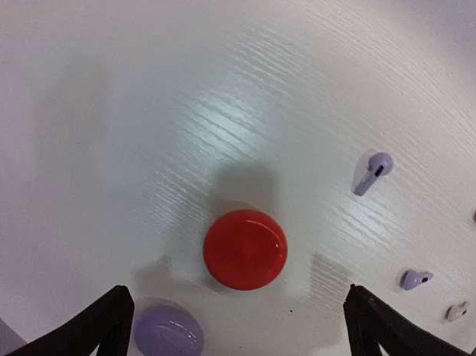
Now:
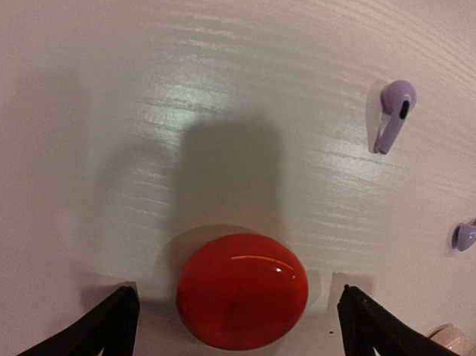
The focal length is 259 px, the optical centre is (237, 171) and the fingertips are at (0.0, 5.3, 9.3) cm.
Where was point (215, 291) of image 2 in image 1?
[230, 236]
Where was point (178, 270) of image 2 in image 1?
[209, 225]
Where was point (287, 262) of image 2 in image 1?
[276, 232]
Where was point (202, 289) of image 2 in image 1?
[223, 234]
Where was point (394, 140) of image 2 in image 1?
[368, 189]
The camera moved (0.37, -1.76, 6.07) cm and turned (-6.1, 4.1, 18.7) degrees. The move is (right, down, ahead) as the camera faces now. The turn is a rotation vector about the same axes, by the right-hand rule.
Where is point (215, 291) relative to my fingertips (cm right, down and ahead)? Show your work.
In image 1: (230, 236)
Lens distortion: too large to triangulate
Estimated depth: about 8.0 cm
Right of the camera: about -0.7 cm
Down from the camera: about 4.0 cm
Offset = (right, down, depth) - fingertips = (-0.7, 4.0, 8.0) - (0.0, 5.3, 9.3) = (-0.7, -1.3, -1.3) cm
Would closing now pinch that exact spot? maybe
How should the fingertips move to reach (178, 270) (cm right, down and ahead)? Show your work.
In image 1: (209, 225)
Lens distortion: too large to triangulate
Estimated depth: about 9.5 cm
Right of the camera: about -2.3 cm
Down from the camera: about 3.9 cm
Offset = (right, down, depth) - fingertips = (-2.3, 3.9, 9.5) - (0.0, 5.3, 9.3) = (-2.3, -1.4, 0.2) cm
Would closing now pinch that exact spot? maybe
